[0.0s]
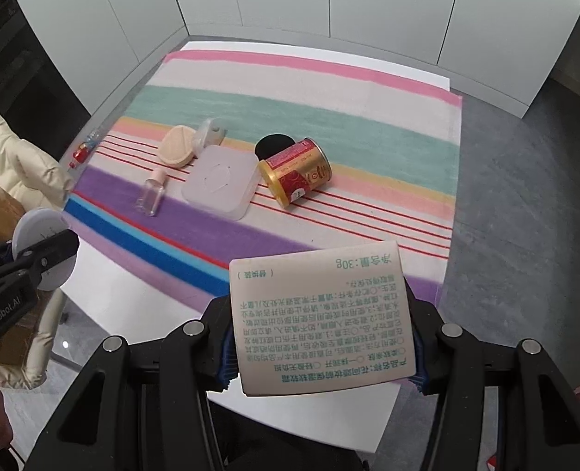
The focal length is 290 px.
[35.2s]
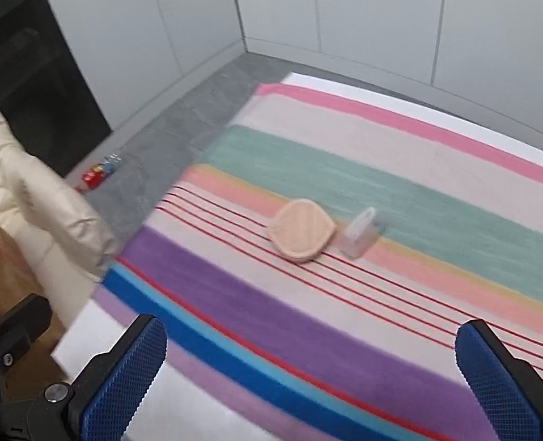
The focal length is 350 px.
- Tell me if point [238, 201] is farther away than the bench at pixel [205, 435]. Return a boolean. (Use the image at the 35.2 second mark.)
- True
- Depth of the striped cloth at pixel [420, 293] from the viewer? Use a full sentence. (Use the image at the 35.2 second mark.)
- In camera coordinates, the striped cloth at pixel [420, 293] has a depth of 30.3 cm.
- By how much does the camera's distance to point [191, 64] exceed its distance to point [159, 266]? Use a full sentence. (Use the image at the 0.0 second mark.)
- The extra depth of point [191, 64] over point [159, 266] is 13.5 cm.
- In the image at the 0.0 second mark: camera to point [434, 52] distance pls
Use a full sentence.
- The depth of point [434, 52] is 81.8 cm.
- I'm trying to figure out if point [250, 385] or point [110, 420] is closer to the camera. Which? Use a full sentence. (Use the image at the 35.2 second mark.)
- Out of point [250, 385] and point [110, 420], closest to the camera is point [110, 420].
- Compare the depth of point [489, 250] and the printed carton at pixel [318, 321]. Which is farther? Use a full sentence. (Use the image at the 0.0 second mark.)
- Checking point [489, 250] against the printed carton at pixel [318, 321], the farther from the camera turns out to be point [489, 250].
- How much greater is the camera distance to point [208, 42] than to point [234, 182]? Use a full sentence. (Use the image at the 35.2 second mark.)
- The extra depth of point [208, 42] over point [234, 182] is 92.6 cm.
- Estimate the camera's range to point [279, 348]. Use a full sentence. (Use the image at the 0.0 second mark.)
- In camera coordinates, point [279, 348] has a depth of 7.4 cm.
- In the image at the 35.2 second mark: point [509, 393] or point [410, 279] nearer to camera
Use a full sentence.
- Point [509, 393] and point [410, 279] differ in depth, and the closer of them is point [509, 393].
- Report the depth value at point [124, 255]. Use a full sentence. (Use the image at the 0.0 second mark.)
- The camera sees point [124, 255] at a depth of 33.0 cm.
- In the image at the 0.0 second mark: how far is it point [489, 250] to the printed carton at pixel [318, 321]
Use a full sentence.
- Measured point to point, point [489, 250] and the printed carton at pixel [318, 321] are 85.9 cm apart.
